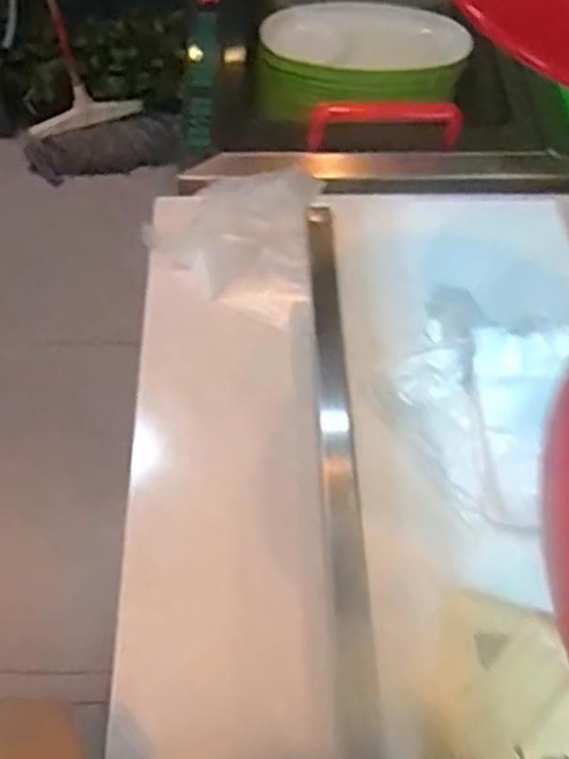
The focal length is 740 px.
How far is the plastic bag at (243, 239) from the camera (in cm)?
93.5
